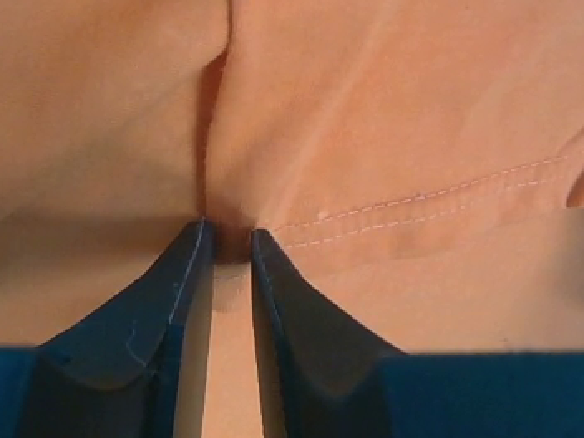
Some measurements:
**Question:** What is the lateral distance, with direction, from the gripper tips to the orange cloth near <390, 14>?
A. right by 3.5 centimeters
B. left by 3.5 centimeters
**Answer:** A.

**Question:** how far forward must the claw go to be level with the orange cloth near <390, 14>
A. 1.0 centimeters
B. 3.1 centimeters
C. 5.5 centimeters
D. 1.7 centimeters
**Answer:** B.

